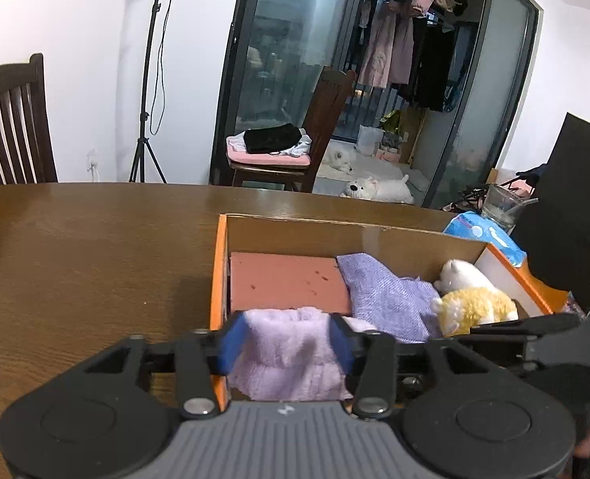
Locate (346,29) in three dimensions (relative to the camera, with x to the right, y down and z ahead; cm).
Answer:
(31.2, -124.3, 141.7)

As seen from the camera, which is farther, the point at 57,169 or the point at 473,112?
the point at 473,112

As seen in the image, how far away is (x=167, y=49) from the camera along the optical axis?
1.184m

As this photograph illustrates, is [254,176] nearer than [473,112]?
Yes

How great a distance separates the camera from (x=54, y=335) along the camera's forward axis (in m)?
0.171

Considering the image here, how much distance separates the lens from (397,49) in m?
2.366

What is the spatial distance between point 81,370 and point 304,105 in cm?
191.8

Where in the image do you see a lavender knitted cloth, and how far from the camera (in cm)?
(384,300), 23.9 cm

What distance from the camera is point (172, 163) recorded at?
157.0 centimetres

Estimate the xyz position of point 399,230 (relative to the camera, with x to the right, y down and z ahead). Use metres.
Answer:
(0.105, -0.009, 0.286)

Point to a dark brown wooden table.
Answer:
[70, 252]

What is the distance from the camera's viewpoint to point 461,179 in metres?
2.187

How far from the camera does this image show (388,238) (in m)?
0.287

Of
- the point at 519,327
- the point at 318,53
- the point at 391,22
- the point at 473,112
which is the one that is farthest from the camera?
the point at 391,22

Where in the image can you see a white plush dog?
(376, 188)

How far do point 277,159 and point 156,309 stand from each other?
3.967 feet

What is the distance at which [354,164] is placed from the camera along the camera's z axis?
288.9 centimetres

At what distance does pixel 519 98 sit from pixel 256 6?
2.152m

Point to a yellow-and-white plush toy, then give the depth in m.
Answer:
(472, 304), 0.230 m

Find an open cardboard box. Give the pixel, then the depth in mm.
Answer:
(328, 230), 274 mm

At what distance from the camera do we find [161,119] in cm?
139.5

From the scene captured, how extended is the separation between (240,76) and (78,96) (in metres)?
0.900

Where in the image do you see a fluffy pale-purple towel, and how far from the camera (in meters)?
(289, 351), 0.141 meters
